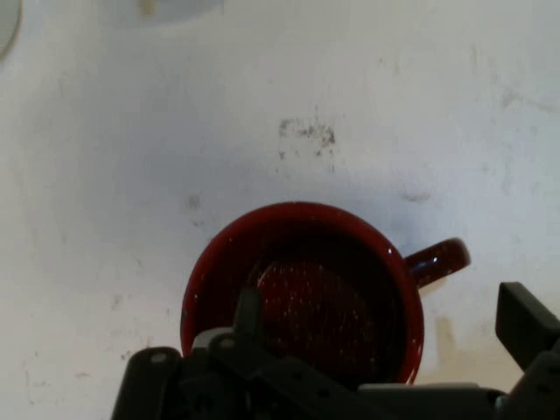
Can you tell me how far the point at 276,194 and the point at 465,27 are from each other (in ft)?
0.479

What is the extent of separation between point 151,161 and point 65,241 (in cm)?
7.6

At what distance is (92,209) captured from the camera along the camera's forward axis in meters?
0.341

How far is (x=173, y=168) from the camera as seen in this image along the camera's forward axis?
13.15 inches

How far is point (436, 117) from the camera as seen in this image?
0.306 metres

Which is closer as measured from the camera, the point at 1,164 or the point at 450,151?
the point at 450,151

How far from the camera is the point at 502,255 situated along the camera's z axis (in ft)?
0.946

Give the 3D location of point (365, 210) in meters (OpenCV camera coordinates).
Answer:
(0.049, 0.000, 0.307)

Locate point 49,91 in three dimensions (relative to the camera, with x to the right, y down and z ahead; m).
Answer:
(-0.156, -0.080, 0.361)

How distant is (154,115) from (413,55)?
0.539ft

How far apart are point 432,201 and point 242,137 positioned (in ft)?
0.393

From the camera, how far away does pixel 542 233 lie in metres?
0.286

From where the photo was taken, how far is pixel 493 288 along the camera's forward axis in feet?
0.939

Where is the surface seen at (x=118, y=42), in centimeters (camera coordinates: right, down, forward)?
(-10.8, -11.2, 35.5)

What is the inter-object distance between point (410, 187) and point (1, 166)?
0.879 ft

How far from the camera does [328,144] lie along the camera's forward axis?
1.039ft

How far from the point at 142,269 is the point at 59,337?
0.068 meters

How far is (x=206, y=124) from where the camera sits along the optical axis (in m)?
0.334

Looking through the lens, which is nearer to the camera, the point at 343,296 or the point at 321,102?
the point at 343,296

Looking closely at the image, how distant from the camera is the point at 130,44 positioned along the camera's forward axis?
1.157ft

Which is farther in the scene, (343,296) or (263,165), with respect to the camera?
(263,165)
